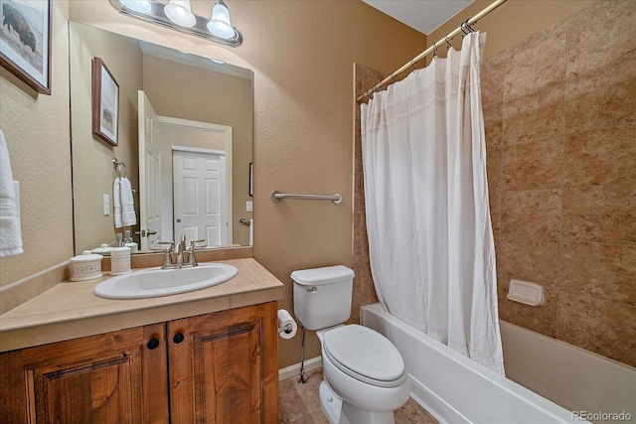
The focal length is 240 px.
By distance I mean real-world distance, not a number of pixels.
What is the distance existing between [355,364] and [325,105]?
5.15 feet

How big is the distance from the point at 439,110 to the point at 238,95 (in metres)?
1.14

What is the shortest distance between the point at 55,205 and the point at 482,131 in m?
1.83

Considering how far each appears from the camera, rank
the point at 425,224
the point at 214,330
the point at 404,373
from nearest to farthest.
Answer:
1. the point at 214,330
2. the point at 404,373
3. the point at 425,224

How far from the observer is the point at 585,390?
121cm

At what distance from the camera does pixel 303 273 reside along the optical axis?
1503 millimetres

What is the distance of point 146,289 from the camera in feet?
3.51

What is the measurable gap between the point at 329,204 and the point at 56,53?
149 cm

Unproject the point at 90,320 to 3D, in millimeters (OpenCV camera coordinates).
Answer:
(-641, 306, 673)

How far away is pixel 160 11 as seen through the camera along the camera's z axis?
1199 millimetres

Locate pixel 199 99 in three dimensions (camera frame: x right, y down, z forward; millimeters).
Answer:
(-661, -625, 1327)

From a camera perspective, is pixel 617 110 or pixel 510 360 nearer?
pixel 617 110

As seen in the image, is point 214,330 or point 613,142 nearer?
point 214,330

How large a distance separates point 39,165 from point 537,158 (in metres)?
2.44

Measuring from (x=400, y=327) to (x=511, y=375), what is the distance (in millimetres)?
713

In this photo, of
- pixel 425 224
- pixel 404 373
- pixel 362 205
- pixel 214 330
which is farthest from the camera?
pixel 362 205

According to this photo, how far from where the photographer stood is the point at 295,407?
1.38 m

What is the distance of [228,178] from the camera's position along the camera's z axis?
4.61 feet

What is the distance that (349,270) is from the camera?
1.58 meters

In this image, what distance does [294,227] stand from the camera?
1595mm

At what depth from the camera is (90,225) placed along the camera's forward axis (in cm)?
111

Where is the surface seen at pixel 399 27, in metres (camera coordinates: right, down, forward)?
(0.68, -1.53, 1.98)

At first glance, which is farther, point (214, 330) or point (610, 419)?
point (610, 419)
